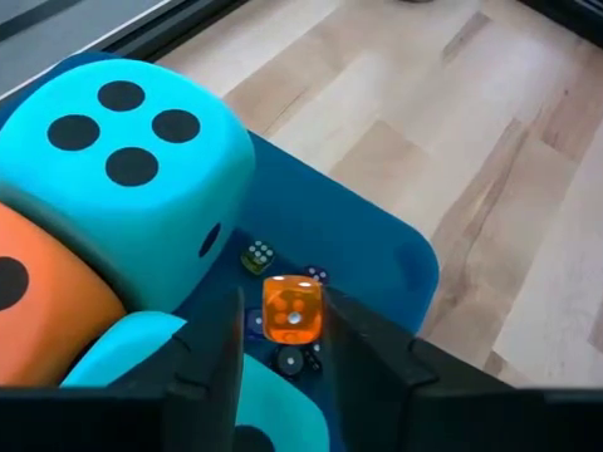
Which half of the picture would contain the big teal die at (123, 170), right or left, after a flip that keeps the top and bottom edges where they are? Format: JSON
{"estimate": "right"}
Using only one horizontal arrow key, which one, right or left, walks a crosshair from the small orange die at (292, 309) onto the big teal die at (123, 170)? Format: JSON
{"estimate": "left"}
